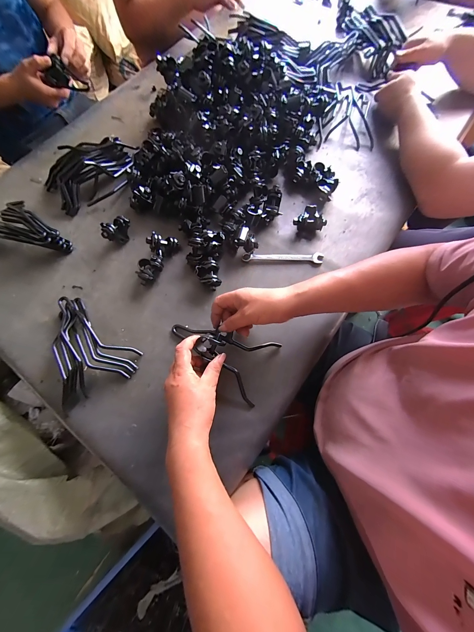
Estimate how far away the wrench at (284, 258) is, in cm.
49.3
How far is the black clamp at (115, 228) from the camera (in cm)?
51.5
